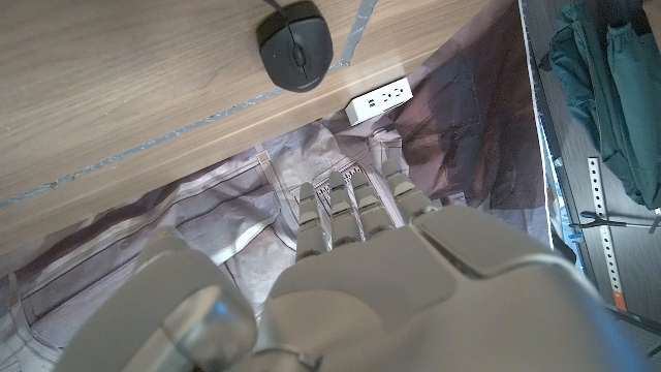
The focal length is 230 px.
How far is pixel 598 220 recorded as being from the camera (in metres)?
1.320

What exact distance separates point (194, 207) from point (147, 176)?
17.1 cm

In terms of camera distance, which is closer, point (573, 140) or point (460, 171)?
point (460, 171)

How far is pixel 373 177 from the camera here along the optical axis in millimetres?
556

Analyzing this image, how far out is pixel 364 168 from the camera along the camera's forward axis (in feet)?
1.801

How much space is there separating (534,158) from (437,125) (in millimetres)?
217

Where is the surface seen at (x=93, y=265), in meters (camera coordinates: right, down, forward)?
(-0.497, 0.145, 0.496)

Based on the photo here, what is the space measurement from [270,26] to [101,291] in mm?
642

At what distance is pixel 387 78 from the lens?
0.468 m

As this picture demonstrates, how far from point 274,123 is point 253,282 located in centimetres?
36.3

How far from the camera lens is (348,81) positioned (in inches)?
14.85

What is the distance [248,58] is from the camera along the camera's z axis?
0.196 m

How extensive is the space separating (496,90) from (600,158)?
4.147 feet

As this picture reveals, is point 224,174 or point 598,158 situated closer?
point 224,174

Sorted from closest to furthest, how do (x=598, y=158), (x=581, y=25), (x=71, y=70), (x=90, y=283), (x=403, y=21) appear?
(x=71, y=70), (x=403, y=21), (x=90, y=283), (x=581, y=25), (x=598, y=158)

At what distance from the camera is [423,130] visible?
0.624m

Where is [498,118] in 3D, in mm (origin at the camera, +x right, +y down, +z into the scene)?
(411, -160, 550)

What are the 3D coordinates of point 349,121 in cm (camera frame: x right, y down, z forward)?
(5.9, -15.8, 56.9)

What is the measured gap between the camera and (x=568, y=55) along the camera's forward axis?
3.537ft

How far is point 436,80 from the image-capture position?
581 millimetres

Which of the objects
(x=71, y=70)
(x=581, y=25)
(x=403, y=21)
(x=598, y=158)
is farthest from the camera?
(x=598, y=158)

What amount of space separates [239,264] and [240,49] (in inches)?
19.47

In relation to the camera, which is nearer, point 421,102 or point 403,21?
point 403,21
